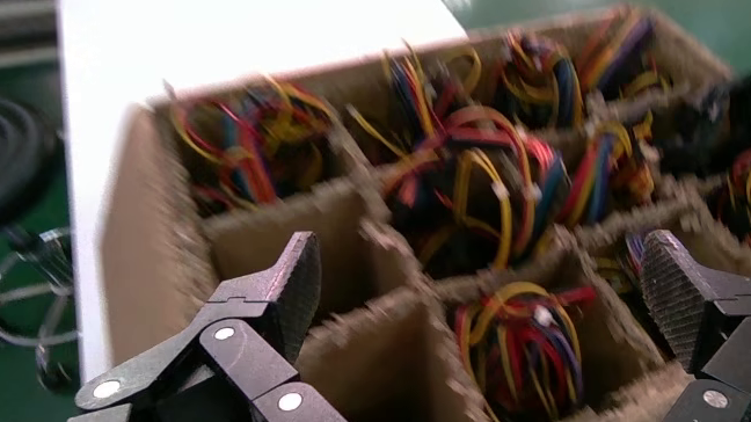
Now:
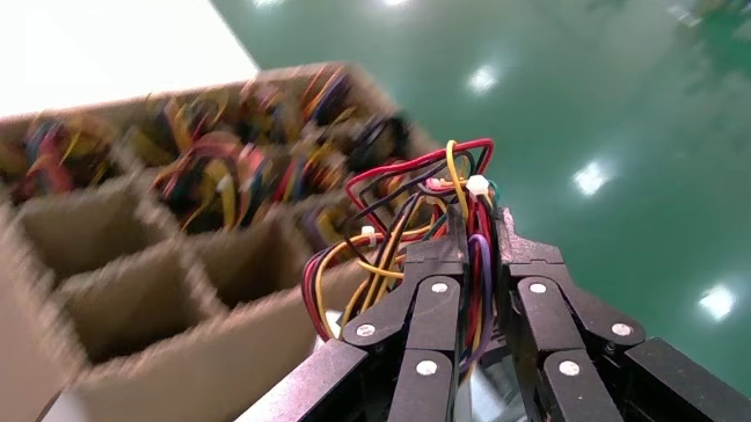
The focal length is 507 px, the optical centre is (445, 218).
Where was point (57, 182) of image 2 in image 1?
[260, 185]
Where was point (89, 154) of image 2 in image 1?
[303, 143]
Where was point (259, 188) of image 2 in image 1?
[553, 193]
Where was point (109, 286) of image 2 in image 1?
[327, 360]
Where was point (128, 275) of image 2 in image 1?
[355, 342]
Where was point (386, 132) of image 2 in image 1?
[726, 106]
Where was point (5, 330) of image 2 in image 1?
out of view
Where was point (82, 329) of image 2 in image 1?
hidden
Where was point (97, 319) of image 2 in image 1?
hidden
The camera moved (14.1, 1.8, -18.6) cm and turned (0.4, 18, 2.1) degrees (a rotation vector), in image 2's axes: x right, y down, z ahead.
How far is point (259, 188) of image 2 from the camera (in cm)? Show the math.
Match in image 1: (553, 193)
Lens distortion: small
Corrected for the turn = (553, 193) rotated by (-0.4, -18, -2.1) degrees = (391, 196)
Shift in x = 391 − 259 = 132 px
Pixels from centre = 391 − 445 = -54 px
Depth = (focal length × move right − pixels from centre × move ahead) ÷ shift = (507 × 14.1 − (-54) × (-18.6)) ÷ 132 = (7148.7 − 1004.4) ÷ 132 = 6144.3 ÷ 132 = 46.5 cm
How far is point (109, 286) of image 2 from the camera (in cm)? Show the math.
Match in image 1: (327, 360)
Lens distortion: small
Corrected for the turn = (327, 360) rotated by (-0.4, -18, -2.1) degrees = (145, 391)
Shift in y = 391 − 286 = 105 px
Pixels from centre = 391 − 218 = 173 px
Depth = (focal length × move down − pixels from centre × move ahead) ÷ shift = (507 × 1.8 − 173 × (-18.6)) ÷ 105 = (912.6 − (-3217.8)) ÷ 105 = 4130.4 ÷ 105 = 39.3 cm
